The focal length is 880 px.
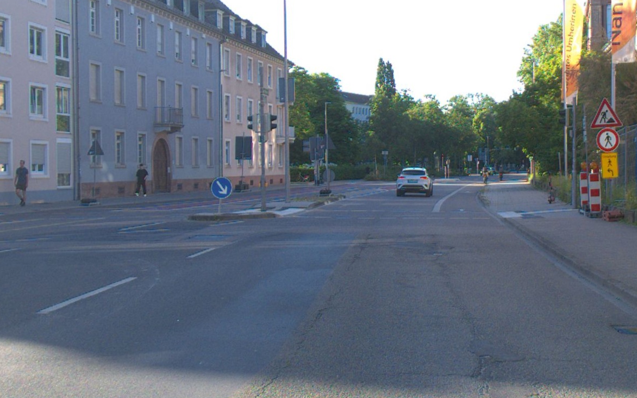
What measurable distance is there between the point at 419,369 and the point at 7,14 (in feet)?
125

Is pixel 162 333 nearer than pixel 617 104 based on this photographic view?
Yes

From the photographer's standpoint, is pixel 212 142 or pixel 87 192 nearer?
pixel 87 192

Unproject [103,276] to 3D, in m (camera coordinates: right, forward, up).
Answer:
(-2.99, 12.63, -1.03)

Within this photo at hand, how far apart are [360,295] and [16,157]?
112 feet

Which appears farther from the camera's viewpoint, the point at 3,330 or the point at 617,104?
the point at 617,104

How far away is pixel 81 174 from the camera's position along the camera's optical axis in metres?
47.1

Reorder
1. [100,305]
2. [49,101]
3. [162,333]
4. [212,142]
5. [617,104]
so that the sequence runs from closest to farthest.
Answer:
[162,333] < [100,305] < [617,104] < [49,101] < [212,142]

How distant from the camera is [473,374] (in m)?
6.59

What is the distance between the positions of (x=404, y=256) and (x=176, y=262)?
12.8 ft

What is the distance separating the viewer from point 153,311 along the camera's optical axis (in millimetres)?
9537

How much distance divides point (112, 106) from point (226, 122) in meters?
19.1

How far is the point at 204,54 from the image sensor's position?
64.6m

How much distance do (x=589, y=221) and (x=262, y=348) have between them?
15.2m

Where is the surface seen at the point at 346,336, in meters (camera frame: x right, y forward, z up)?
(0.26, 8.05, -1.19)

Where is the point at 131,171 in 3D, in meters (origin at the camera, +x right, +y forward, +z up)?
(-11.01, 53.00, 1.58)

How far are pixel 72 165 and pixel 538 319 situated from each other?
4057 centimetres

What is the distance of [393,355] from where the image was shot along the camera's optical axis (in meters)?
7.35

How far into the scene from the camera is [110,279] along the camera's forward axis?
12230 millimetres

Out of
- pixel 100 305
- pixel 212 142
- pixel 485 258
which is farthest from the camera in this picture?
pixel 212 142

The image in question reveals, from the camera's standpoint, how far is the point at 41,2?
4379 cm

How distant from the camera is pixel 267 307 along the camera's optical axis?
9.77 m

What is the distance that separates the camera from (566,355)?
7.31m
